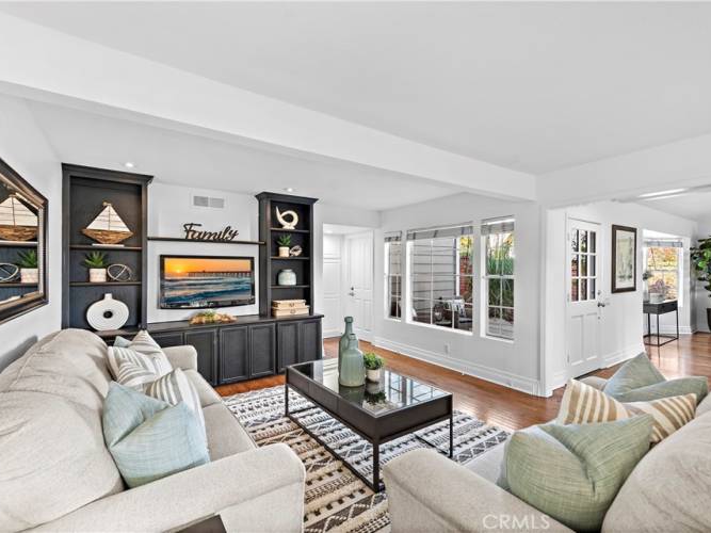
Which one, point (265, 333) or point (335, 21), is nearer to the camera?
point (335, 21)

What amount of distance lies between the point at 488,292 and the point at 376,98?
3048mm

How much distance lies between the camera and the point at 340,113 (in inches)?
91.8

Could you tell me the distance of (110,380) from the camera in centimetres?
188

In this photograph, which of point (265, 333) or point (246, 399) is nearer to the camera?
point (246, 399)

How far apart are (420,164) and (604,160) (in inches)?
68.6

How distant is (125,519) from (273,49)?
6.08 ft

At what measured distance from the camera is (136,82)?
1.75 m

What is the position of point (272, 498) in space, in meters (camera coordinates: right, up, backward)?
(-0.29, -0.80, -1.26)

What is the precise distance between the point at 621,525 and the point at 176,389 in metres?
1.66

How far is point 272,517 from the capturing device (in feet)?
4.13

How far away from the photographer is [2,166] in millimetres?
1582

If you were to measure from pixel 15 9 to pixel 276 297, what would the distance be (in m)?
3.84

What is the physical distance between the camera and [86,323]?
12.1 ft

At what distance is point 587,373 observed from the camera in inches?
177

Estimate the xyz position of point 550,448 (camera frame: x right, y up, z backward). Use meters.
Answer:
(0.55, -0.51, -1.02)

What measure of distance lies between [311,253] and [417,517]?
4.05 m

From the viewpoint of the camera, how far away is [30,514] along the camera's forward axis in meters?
0.94

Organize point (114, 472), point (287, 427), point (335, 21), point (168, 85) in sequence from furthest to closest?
point (287, 427)
point (168, 85)
point (335, 21)
point (114, 472)

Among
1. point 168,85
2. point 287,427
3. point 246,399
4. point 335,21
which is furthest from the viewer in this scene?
point 246,399

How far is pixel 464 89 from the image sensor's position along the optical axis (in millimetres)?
2032

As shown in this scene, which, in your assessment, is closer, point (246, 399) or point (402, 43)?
point (402, 43)

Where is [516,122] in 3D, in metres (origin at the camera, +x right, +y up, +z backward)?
(1.10, 0.99, -2.49)
